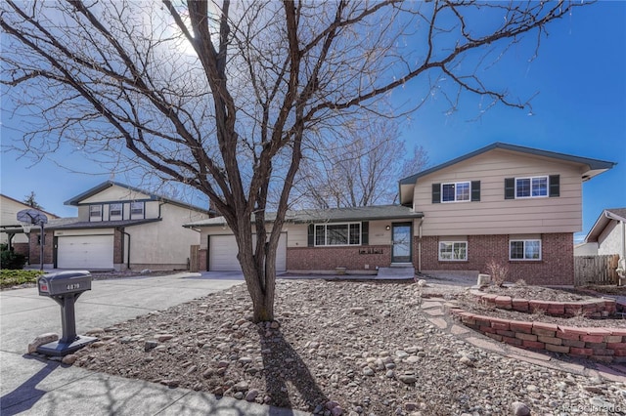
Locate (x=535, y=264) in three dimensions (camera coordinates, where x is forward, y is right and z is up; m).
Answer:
(11.53, 8.46, -2.14)

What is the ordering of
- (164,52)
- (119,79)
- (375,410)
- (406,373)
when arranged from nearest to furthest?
1. (375,410)
2. (406,373)
3. (119,79)
4. (164,52)

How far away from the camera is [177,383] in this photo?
2.99m

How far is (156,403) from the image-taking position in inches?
105

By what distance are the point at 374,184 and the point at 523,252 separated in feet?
32.7

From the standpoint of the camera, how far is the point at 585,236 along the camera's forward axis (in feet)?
68.2

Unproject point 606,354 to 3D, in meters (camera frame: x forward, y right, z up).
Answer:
(3.63, 3.52, -1.76)

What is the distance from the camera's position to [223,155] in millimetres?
4180

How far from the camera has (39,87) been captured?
4.39m

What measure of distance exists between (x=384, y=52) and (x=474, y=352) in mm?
3577

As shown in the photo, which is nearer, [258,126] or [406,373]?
[406,373]

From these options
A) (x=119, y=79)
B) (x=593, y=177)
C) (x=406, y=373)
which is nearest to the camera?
(x=406, y=373)

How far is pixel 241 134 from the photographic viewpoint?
4.97 m

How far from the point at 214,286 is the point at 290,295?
325cm

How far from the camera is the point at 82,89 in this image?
403cm

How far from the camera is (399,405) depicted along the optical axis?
2510 millimetres

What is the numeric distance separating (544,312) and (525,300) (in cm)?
29

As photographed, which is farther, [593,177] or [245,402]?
[593,177]

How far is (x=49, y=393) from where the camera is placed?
2885mm

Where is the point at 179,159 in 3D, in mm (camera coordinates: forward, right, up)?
(4820, -2123, 770)

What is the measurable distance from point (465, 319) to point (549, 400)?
158 centimetres

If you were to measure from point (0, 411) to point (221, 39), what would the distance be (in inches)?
176

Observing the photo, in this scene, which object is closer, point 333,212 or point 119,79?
point 119,79
